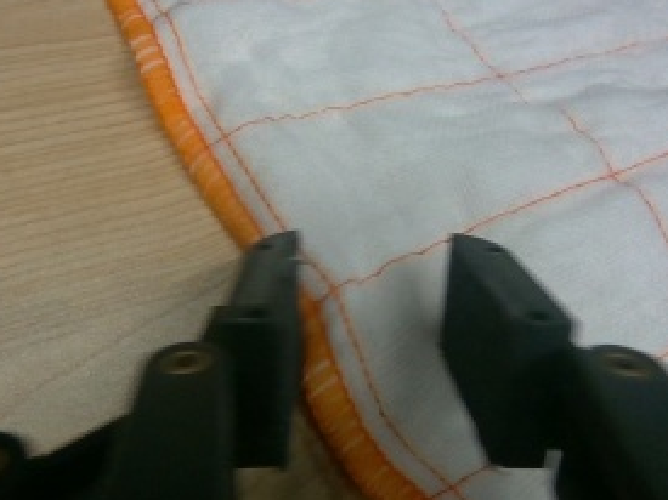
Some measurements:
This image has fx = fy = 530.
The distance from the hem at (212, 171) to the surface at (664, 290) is 0.11 meters.
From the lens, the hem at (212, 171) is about 0.12 meters away.
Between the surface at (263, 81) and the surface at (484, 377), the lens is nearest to the surface at (484, 377).
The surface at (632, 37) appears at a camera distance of 0.17 meters.
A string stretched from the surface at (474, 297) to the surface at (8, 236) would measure 0.10 meters.
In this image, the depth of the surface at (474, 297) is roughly 0.08 meters.
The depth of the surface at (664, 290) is 0.12 meters.
